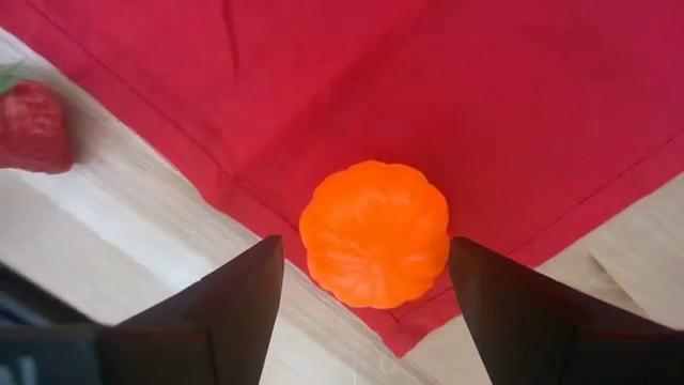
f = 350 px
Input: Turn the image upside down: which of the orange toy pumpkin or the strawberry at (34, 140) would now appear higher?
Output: the orange toy pumpkin
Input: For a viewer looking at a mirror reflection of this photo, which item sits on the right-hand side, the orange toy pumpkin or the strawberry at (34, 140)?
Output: the strawberry
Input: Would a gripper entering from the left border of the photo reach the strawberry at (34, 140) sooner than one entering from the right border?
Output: yes
